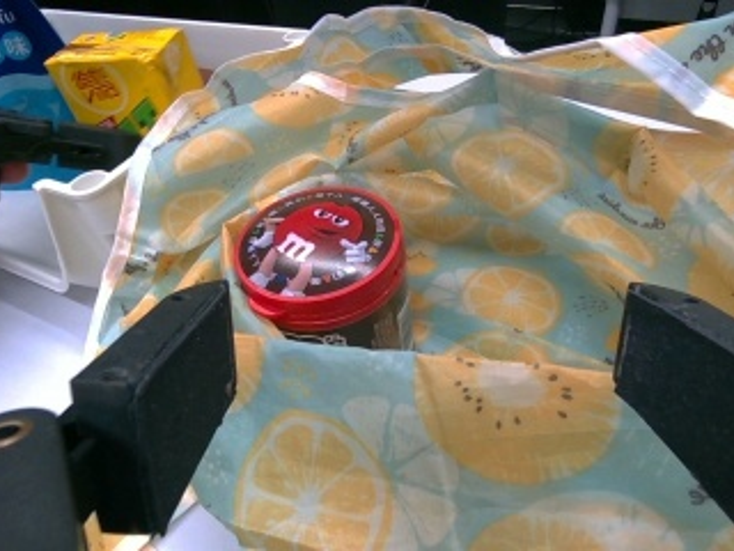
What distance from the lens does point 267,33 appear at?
341mm

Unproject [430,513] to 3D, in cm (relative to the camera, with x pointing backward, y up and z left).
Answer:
(-12.5, -6.0, -1.6)

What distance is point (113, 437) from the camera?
0.064 m

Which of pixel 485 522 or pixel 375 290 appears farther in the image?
pixel 375 290

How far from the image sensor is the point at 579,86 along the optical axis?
0.519 feet

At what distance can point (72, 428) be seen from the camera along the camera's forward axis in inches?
2.54

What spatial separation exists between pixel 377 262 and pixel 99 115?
213mm

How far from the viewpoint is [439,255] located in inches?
10.84

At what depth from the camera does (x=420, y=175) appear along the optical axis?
244 millimetres

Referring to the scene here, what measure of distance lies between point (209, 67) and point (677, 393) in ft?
1.265

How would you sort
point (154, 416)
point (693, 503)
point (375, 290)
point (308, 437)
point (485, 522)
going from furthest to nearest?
point (375, 290)
point (308, 437)
point (485, 522)
point (693, 503)
point (154, 416)

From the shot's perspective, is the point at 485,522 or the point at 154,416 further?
the point at 485,522

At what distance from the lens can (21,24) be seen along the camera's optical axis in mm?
308

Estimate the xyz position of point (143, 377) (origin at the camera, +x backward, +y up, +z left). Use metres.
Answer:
(-0.065, -0.013, 0.029)

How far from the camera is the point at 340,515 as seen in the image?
13.2 centimetres

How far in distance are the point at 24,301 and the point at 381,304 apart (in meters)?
0.234

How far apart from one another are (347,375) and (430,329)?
0.111m
